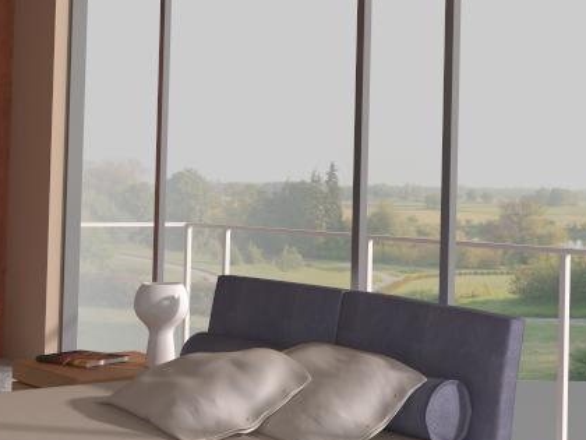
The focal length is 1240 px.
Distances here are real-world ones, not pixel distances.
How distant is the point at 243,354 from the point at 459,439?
761 mm

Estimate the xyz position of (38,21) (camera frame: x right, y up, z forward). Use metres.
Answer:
(-1.45, 1.14, 7.30)

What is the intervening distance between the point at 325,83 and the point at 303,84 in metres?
0.43

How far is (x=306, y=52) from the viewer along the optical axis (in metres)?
23.9

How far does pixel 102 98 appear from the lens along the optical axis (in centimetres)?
2429

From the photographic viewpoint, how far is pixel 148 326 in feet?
17.0

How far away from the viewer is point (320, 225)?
23978mm

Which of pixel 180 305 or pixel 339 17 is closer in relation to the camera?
pixel 180 305

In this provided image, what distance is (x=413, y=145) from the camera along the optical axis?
2378cm

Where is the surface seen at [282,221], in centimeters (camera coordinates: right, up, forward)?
(-19, -2, 2405)

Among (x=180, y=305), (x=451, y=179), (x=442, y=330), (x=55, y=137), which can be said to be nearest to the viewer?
(x=442, y=330)

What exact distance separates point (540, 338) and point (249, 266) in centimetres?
578

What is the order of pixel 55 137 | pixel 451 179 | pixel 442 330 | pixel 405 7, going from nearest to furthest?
pixel 442 330 < pixel 451 179 < pixel 55 137 < pixel 405 7

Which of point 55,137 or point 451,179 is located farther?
point 55,137

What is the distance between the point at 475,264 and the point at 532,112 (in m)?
3.15

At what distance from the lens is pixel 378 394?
12.2 ft

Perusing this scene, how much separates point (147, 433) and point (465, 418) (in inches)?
37.5

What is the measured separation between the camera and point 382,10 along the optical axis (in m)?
23.8

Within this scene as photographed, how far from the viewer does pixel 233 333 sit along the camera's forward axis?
487 cm

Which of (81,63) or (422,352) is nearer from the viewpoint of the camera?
(422,352)

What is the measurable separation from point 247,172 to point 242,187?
0.31 m

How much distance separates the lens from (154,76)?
24198 millimetres

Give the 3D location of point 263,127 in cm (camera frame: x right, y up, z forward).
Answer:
(-57, 178, 2404)
